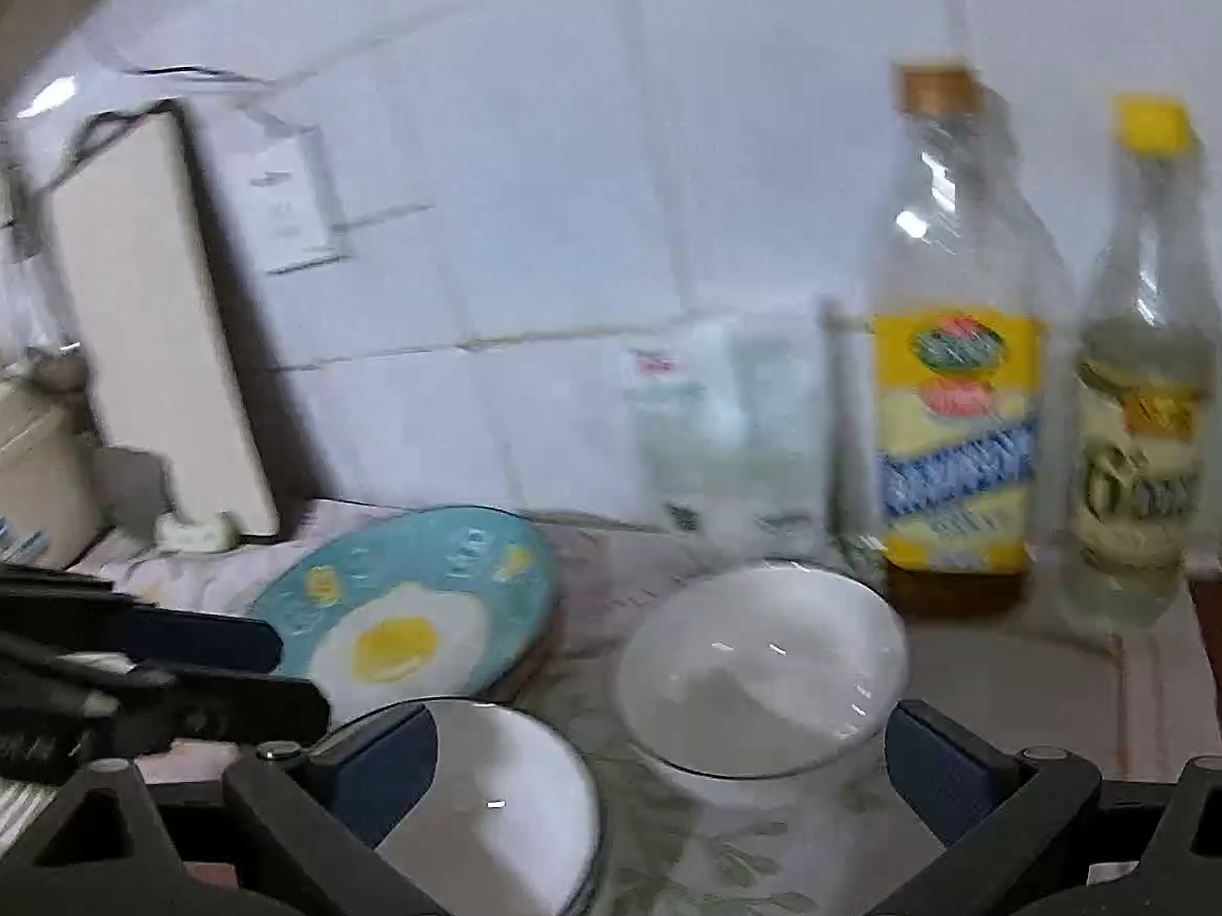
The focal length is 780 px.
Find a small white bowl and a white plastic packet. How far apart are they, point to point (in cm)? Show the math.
Small white bowl: pixel (754, 687), depth ≈ 35.1 cm
White plastic packet: pixel (731, 412), depth ≈ 39.2 cm
Offset across the image ≈ 13.2 cm
Depth offset = 39.2 − 35.1 = 4.1 cm
Distance = √(offset across the image² + depth offset²) = √(13.2² + 4.1²) = 13.8 cm
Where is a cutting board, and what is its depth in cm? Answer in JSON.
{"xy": [126, 238], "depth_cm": 49.8}
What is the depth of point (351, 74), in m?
0.382
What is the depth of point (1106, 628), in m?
0.338
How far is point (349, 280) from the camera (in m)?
0.479
